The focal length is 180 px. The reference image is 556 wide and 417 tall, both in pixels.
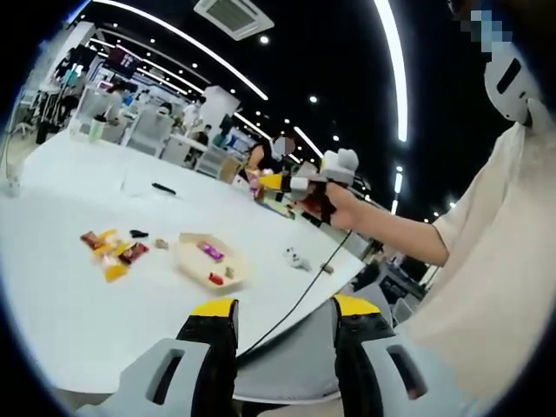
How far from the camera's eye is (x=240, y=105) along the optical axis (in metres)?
4.921

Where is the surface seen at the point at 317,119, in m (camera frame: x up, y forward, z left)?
(2.281, 4.056, -0.882)

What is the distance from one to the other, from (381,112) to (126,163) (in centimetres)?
351.3

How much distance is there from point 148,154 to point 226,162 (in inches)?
72.07

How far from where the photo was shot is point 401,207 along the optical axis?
4.828 meters

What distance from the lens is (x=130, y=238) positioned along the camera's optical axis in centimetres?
33.1

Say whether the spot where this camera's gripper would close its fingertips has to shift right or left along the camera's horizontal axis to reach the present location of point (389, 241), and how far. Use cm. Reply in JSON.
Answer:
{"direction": "right", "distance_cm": 20.1}

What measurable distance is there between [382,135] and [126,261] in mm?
4081

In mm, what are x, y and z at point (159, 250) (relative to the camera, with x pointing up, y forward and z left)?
(-92, 373, 297)

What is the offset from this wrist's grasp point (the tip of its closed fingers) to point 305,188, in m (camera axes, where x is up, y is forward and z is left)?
(0.094, 0.214, -0.047)

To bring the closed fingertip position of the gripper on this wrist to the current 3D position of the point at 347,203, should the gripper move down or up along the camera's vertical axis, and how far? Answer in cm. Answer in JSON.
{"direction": "up", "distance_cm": 6.7}

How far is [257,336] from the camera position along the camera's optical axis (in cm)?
32.3

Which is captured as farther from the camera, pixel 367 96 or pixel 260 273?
pixel 367 96

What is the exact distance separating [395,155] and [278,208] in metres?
3.225

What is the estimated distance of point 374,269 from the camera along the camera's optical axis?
10.404 feet

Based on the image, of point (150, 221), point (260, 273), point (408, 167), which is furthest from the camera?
point (408, 167)

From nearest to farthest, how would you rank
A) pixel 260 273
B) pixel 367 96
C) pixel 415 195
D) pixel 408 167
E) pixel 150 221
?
1. pixel 150 221
2. pixel 260 273
3. pixel 367 96
4. pixel 408 167
5. pixel 415 195

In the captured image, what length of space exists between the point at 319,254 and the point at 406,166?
3.642 metres

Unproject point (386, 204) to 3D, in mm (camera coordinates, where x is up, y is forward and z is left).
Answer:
(253, 5098, -3260)

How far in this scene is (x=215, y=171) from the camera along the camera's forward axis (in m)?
3.177

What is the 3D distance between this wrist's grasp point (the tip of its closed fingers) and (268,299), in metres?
0.394

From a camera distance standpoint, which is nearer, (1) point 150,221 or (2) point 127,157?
(1) point 150,221

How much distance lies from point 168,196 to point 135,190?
0.503 feet

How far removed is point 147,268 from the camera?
0.302m

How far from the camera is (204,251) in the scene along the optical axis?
486 millimetres

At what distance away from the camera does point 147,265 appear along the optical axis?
12.10 inches

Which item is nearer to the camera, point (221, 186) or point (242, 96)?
point (221, 186)
